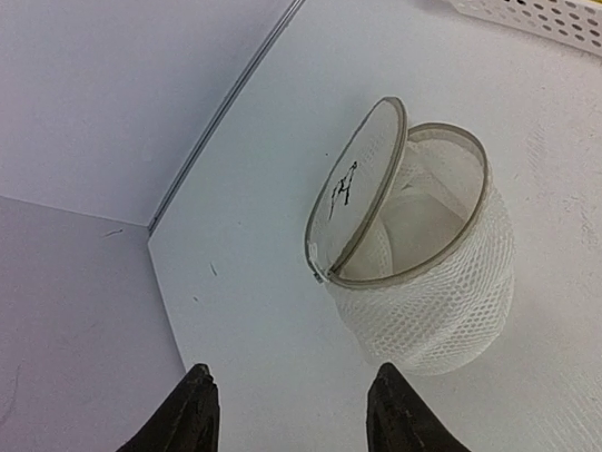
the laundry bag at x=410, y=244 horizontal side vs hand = right
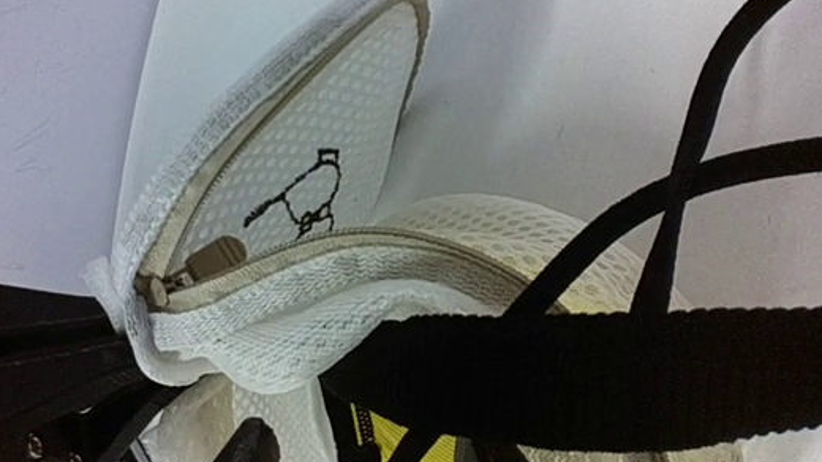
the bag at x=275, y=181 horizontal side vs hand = left
